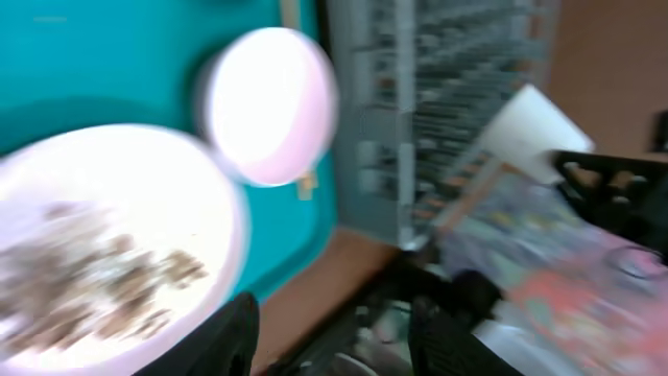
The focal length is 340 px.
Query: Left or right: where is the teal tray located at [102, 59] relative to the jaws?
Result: left
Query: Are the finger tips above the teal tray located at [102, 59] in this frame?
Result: No.
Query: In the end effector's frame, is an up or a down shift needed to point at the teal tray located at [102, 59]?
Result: It's up.
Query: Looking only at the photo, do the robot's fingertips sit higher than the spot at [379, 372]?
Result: Yes.
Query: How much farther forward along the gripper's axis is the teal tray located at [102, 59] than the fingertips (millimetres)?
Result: Roughly 150 mm ahead of the tips.
